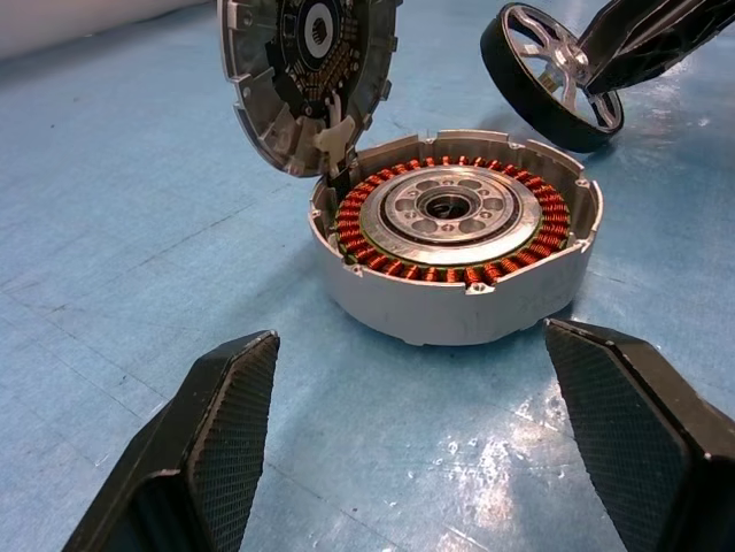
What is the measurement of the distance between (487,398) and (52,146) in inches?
12.03

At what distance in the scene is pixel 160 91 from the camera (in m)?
0.348

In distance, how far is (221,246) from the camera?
19.0 centimetres

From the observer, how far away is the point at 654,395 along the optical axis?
6.9 centimetres

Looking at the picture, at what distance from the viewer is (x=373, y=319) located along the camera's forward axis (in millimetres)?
131

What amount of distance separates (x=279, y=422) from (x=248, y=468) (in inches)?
1.54

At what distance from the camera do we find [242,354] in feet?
0.286

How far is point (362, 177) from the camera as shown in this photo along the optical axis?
17.7 centimetres

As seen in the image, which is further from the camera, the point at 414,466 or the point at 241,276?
the point at 241,276

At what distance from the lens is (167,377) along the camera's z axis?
140mm

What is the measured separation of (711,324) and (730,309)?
10mm

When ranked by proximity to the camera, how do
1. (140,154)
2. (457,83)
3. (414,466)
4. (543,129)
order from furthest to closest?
1. (457,83)
2. (140,154)
3. (543,129)
4. (414,466)

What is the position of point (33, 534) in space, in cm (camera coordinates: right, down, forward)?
(-7.9, 6.1, 10.8)

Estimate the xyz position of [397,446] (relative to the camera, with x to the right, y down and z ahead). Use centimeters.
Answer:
(0.8, 4.3, 11.8)

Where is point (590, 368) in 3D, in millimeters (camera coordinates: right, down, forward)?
(43, 17, 87)

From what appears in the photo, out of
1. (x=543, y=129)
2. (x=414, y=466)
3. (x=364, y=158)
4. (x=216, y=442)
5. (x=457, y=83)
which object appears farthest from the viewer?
(x=457, y=83)

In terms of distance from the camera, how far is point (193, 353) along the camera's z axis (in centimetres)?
14.7

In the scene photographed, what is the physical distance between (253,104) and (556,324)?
0.094 m

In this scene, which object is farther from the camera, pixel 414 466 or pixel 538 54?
pixel 538 54

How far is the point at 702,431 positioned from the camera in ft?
0.203

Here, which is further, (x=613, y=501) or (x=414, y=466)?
(x=414, y=466)

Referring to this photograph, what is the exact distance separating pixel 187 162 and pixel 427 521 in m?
0.222

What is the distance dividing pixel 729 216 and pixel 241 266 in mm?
192
